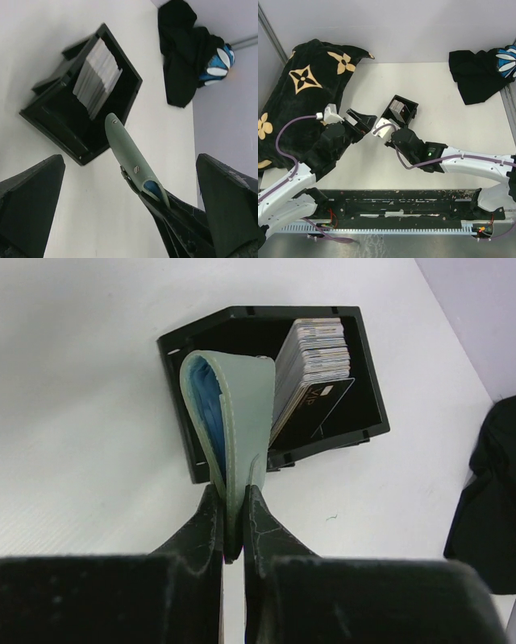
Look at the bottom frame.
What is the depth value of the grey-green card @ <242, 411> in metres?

about 0.123 m

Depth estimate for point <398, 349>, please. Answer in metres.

about 0.471 m

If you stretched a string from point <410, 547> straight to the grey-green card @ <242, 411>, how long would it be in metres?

about 0.392 m

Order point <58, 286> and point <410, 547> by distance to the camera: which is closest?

point <58, 286>

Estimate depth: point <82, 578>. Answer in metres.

about 0.031 m

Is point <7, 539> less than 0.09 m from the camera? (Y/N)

N

